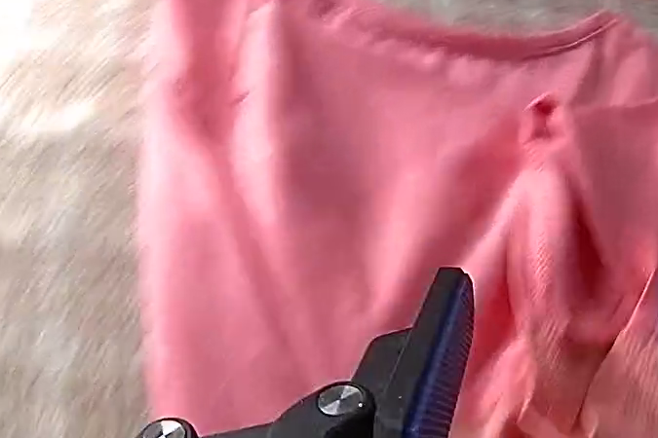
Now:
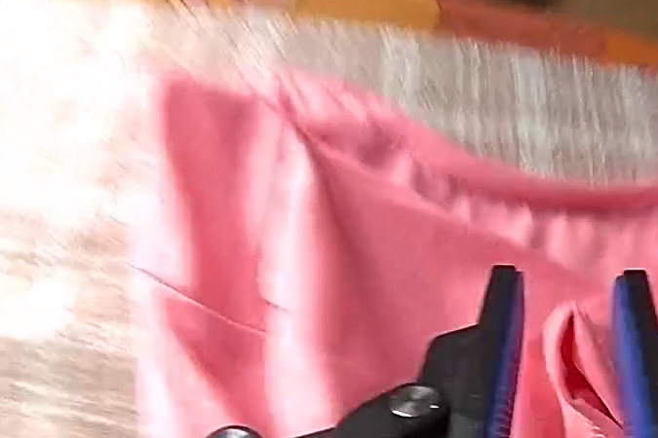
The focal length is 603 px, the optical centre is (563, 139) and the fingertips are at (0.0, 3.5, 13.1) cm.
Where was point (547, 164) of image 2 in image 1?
[456, 23]
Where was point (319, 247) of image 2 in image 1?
[274, 66]
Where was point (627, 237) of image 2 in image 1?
[520, 72]
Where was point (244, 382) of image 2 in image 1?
[216, 144]
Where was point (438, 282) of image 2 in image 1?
[363, 91]
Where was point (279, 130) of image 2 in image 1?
out of view
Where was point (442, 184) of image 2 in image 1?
[371, 30]
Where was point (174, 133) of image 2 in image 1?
out of view
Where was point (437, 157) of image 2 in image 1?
[368, 12]
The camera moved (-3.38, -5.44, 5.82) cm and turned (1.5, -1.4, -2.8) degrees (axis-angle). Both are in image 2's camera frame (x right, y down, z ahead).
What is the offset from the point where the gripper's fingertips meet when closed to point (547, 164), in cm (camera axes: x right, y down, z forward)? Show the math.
Match in image 1: (456, 23)
Lens distortion: small
Without the rotation = (456, 23) rotated by (-1.5, 1.4, 2.8) degrees = (477, 35)
Shift in y = 35 - 164 = -129 px
Pixels from centre = 35 - 139 = -104 px
Depth = (focal length * move down - pixels from centre * move ahead) / shift = (603 * (-5.44) - (-104) * 5.82) / (-129) = (-3280.32 - (-605.28)) / (-129) = -2675.04 / (-129) = 20.7 cm
Right of the camera = (x - centre x) * depth / focal length = (547 - 563) * 20.7 / 603 = -0.5 cm
Down from the camera = (y - centre y) * depth / focal length = (164 - 139) * 20.7 / 603 = 0.9 cm
From the fingertips = (right, down, depth) - fingertips = (-0.5, 0.9, 20.7) - (0.0, 3.5, 13.1) = (-0.5, -2.6, 7.6) cm
Would closing now pinch that exact spot? no
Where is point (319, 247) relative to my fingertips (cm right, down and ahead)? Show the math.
Match in image 1: (274, 66)
Lens distortion: too large to triangulate
Depth ~ 13.1 cm
Right of the camera ~ -5.7 cm
Down from the camera ~ 2.5 cm
From the fingertips = (right, down, depth) - fingertips = (-5.7, 2.5, 13.1) - (0.0, 3.5, 13.1) = (-5.7, -1.0, 0.0) cm
Would closing now pinch that exact spot? no
